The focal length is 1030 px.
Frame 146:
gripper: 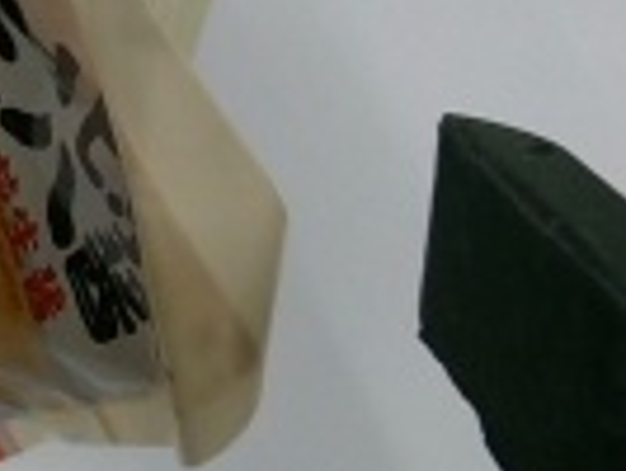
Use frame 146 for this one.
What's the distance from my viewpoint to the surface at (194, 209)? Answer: 0.088 metres
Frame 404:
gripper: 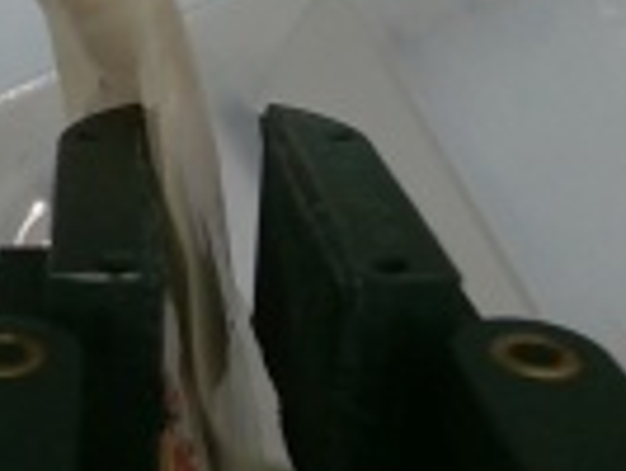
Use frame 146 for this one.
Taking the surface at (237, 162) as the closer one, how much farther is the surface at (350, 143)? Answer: 0.215 metres
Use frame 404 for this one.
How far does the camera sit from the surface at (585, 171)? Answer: 0.286 metres
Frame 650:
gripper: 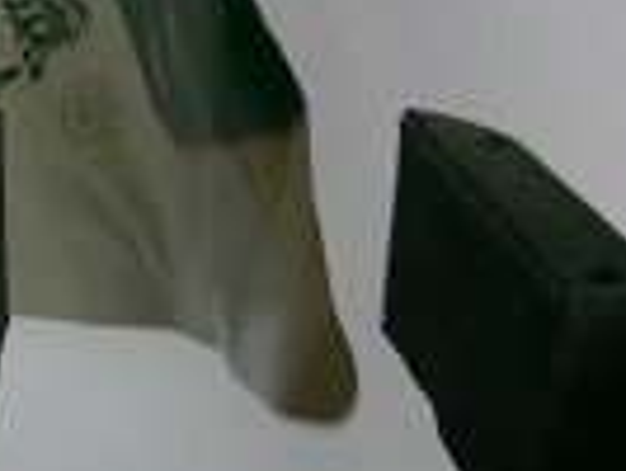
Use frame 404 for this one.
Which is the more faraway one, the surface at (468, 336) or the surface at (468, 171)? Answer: the surface at (468, 171)
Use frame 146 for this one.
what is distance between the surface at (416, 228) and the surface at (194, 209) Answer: 0.224 metres
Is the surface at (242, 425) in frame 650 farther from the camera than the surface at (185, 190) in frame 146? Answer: yes
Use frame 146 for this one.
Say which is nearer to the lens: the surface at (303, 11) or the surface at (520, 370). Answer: the surface at (520, 370)
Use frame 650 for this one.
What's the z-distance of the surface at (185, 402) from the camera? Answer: 0.260 metres
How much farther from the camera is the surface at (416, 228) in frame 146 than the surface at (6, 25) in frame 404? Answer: 0.064 metres
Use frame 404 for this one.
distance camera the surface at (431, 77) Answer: 0.278 metres
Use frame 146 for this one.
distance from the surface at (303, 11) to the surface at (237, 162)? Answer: 0.233 metres
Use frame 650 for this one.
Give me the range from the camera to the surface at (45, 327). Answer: 0.245 metres
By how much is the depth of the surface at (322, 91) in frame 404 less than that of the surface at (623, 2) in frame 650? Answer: 0.075 metres
